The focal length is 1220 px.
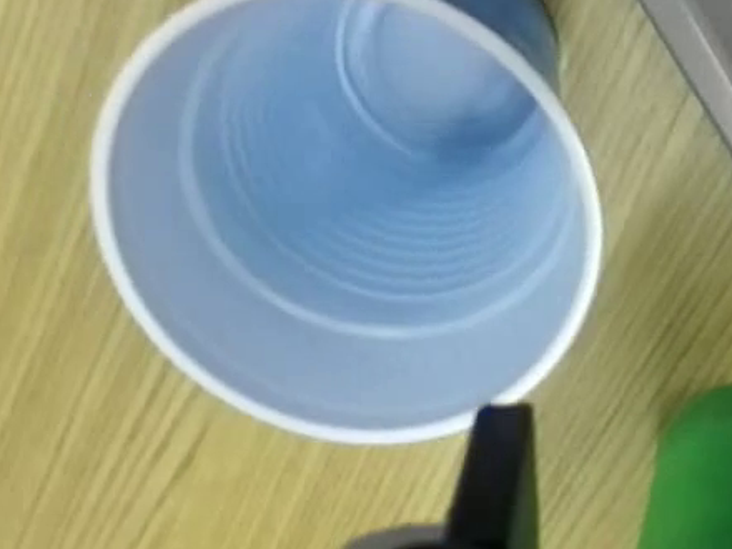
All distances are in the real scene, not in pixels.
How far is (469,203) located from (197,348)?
9.2 centimetres

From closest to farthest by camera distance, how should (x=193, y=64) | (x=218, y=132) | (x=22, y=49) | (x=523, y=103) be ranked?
(x=193, y=64)
(x=218, y=132)
(x=523, y=103)
(x=22, y=49)

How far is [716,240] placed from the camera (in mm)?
337

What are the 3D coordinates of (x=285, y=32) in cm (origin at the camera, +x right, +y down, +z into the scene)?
(-1.6, -5.3, 28.1)

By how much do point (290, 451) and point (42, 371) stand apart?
8.0 centimetres

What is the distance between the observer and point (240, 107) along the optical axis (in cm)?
27.7

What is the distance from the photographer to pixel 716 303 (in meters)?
0.345

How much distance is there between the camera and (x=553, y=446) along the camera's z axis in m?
0.379

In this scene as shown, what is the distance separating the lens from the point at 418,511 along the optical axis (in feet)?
1.318

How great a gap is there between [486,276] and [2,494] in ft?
0.745

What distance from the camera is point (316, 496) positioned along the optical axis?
0.408 m

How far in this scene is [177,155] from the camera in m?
0.255

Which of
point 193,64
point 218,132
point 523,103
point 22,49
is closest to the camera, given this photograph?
point 193,64

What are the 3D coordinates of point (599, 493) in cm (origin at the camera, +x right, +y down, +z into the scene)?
(7.4, 7.0, 38.4)

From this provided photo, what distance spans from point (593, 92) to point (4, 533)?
25.5cm

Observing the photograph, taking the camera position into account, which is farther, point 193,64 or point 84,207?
point 84,207

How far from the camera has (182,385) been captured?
1.314 ft

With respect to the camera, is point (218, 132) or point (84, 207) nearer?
point (218, 132)

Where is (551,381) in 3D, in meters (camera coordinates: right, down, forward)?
(0.056, 0.033, 0.369)

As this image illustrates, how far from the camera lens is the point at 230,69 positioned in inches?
10.26

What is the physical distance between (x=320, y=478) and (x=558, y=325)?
19.1cm

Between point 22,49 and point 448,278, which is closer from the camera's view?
point 448,278

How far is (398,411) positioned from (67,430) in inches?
7.79
